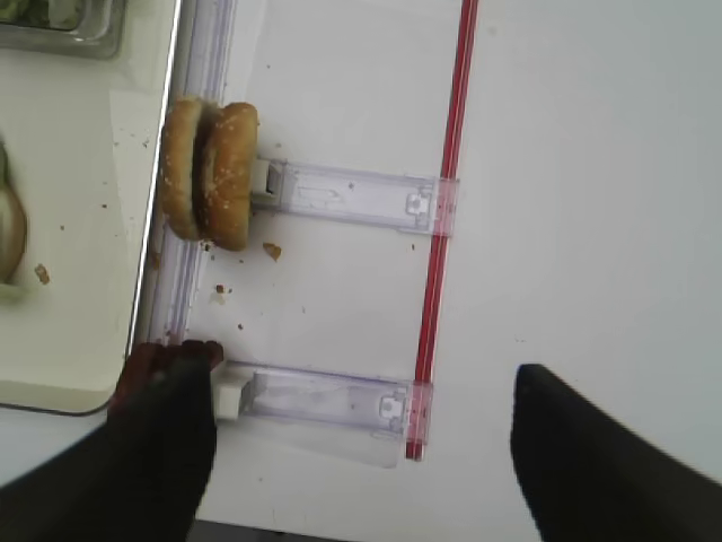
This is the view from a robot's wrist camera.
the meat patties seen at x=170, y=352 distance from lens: 32.0 cm.
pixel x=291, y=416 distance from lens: 36.0 cm.
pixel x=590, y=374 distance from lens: 35.9 cm.
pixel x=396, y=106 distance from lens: 36.9 cm.
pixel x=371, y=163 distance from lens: 36.7 cm.
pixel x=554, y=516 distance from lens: 9.8 cm.
